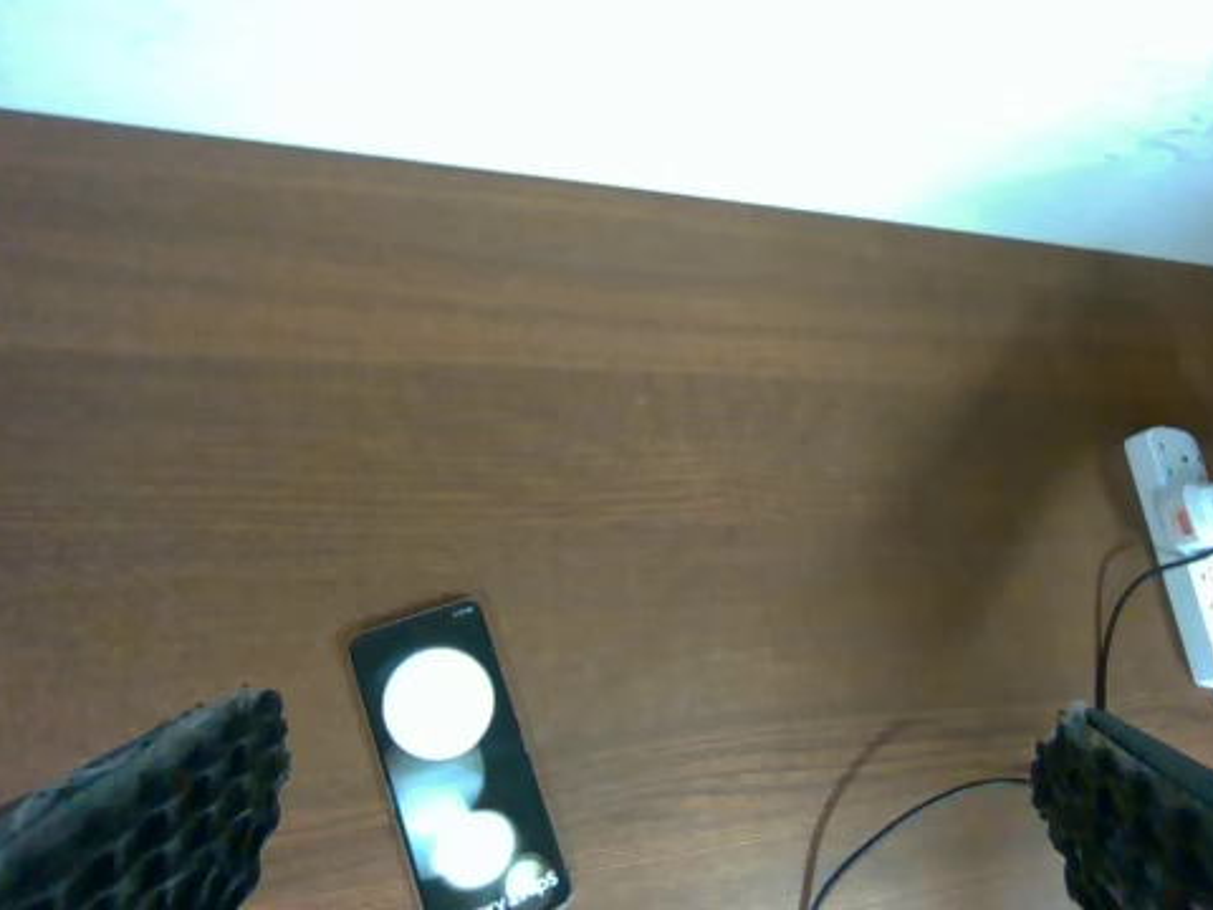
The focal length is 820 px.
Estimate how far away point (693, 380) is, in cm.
56.7
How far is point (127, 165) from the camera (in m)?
0.479
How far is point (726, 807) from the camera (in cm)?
47.1
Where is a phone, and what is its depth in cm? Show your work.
Position in the image: (446, 734)
Opposite edges: (390, 792), (524, 748)
Size in pixels = sqrt((524 - 390)^2 + (792 - 748)^2) = 141 px
True size ≈ 7.0 cm
Depth = focal length * true size / size in pixels = 820 * 7.0 / 141 = 40.7 cm
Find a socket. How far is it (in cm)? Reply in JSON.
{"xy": [1204, 585], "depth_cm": 63.8}
